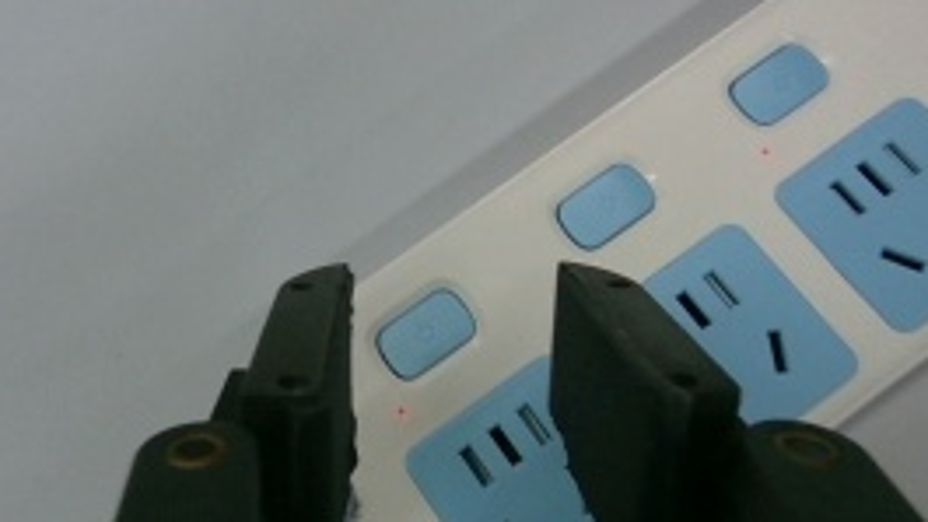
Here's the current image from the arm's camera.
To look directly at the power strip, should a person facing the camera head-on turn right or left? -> left
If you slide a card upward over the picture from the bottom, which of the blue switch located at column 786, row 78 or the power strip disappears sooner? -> the power strip
